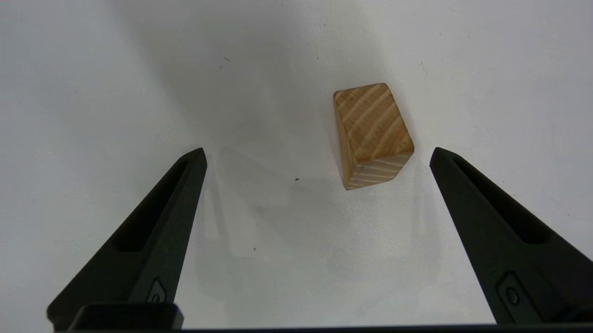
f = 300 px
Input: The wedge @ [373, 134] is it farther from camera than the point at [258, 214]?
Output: Nope
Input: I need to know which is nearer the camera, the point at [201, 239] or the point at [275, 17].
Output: Should be the point at [275, 17].
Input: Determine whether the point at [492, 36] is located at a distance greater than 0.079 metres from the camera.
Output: Yep
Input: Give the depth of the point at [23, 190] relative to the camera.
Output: Roughly 0.126 metres.
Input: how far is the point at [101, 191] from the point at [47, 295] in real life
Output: My estimate is 0.065 metres.
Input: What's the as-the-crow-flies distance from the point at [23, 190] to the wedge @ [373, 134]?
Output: approx 0.150 metres
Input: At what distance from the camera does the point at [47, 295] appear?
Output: It's 0.146 metres away.
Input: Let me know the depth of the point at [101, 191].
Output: Estimated at 0.132 metres.
